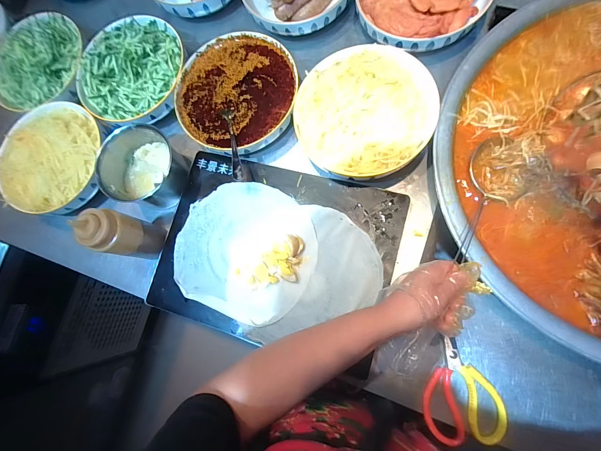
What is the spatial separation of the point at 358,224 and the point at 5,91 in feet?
2.52

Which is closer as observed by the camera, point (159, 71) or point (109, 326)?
point (159, 71)

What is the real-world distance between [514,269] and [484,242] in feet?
0.18

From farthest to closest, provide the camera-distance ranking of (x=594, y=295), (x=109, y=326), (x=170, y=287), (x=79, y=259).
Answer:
(x=109, y=326)
(x=79, y=259)
(x=170, y=287)
(x=594, y=295)

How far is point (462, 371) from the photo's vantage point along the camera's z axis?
0.46 m

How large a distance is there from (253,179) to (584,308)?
1.715 feet

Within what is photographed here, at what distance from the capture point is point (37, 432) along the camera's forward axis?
894mm

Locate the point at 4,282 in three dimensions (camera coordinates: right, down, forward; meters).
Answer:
(-0.606, 0.117, 0.598)

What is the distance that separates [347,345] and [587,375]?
384 mm

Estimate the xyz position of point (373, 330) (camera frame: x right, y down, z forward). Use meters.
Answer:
(0.083, 0.120, 0.351)

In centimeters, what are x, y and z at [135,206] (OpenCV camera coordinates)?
(-33.4, -3.9, 60.3)

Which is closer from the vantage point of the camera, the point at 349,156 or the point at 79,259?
the point at 349,156

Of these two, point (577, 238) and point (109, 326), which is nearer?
point (577, 238)

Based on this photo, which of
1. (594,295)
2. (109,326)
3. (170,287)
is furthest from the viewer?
(109,326)

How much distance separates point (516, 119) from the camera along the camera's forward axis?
484 mm

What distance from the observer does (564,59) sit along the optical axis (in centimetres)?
49.8

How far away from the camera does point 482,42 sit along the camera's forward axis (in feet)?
1.69

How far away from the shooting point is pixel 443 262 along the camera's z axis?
15.75 inches

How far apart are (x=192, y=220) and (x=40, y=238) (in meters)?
0.35

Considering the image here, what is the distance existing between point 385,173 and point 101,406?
1.32 meters

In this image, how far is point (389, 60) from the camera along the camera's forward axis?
49.9cm

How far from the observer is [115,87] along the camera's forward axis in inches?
22.57

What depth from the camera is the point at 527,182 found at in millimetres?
466
